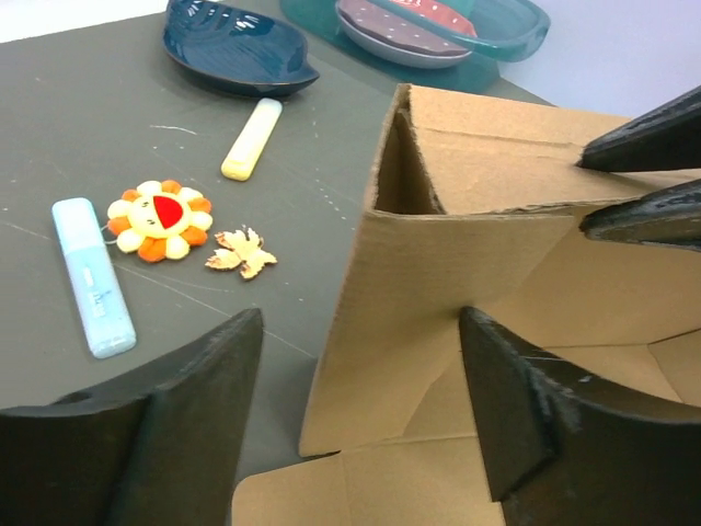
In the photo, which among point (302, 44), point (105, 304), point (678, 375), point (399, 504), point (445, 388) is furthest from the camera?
point (302, 44)

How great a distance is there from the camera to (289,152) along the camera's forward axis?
396mm

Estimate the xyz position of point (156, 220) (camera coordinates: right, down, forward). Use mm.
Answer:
(-134, -29, 285)

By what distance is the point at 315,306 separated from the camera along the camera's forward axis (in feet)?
0.961

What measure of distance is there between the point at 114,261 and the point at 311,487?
0.622 feet

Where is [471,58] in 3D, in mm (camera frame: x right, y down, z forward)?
(142, -252, 521)

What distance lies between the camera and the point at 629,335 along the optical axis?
0.290 metres

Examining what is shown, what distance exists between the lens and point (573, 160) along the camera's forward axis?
0.135 meters

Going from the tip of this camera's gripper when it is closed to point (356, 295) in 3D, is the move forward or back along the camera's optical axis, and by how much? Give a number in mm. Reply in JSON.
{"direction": "back", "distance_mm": 32}

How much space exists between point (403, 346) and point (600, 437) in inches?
3.47

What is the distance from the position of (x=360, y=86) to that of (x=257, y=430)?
0.412 m

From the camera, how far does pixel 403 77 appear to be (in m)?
0.541

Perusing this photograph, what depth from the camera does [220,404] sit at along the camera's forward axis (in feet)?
0.364

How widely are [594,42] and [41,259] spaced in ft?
2.177

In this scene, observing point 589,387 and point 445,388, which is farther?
point 445,388

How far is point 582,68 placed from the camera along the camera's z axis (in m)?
0.588

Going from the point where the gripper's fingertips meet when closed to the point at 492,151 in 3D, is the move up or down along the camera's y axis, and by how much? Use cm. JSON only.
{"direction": "up", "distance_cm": 5.4}

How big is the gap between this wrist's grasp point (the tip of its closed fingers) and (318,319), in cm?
14.0

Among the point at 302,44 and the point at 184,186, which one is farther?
the point at 302,44

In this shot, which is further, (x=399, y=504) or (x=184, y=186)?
(x=184, y=186)

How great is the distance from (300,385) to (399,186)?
155mm

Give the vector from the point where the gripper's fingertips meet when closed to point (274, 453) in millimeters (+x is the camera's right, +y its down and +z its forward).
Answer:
(-44, 82, 78)

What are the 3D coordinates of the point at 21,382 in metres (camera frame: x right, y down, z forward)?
(-0.176, 0.063, 0.222)

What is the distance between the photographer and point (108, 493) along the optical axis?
0.216ft

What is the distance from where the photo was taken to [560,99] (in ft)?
2.022

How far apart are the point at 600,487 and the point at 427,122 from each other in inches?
4.20

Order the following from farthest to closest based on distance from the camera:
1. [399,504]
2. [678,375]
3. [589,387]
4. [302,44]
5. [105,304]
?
[302,44]
[678,375]
[105,304]
[399,504]
[589,387]
